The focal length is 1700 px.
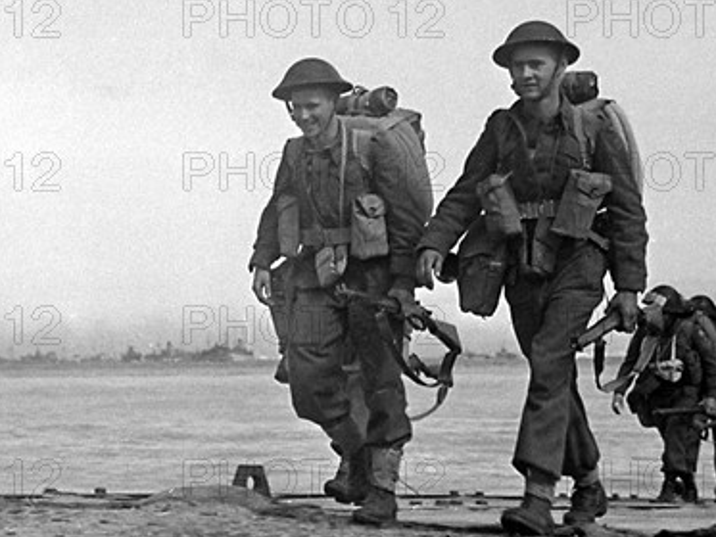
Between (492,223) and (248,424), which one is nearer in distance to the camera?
(492,223)

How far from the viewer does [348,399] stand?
8.85 m

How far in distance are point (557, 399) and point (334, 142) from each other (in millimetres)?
1809

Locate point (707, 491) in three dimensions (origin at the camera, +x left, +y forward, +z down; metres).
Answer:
(-3.47, 16.87, 2.22)

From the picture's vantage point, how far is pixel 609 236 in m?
7.78

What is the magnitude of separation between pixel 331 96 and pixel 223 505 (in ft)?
6.83

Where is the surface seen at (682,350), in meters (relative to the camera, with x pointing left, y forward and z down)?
(-2.50, 13.12, 0.63)

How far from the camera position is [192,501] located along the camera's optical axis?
836cm

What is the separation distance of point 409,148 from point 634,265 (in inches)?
56.7

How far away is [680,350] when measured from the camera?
517 inches

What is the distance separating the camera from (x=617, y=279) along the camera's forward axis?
7.76 m

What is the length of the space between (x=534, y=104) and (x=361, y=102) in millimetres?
1562

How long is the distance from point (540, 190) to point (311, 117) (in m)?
1.30

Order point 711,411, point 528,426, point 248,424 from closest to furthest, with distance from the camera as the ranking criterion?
point 528,426 < point 711,411 < point 248,424

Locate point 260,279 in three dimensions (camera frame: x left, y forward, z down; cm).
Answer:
(51, 896, 6)

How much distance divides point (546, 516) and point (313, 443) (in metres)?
21.5

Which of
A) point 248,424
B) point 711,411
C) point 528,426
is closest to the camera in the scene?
point 528,426

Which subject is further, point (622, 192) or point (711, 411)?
point (711, 411)

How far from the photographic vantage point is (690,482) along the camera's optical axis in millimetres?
12804

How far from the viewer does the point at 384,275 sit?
8.41 metres

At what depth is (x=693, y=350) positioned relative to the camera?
1314 cm

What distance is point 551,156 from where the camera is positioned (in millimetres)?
7770
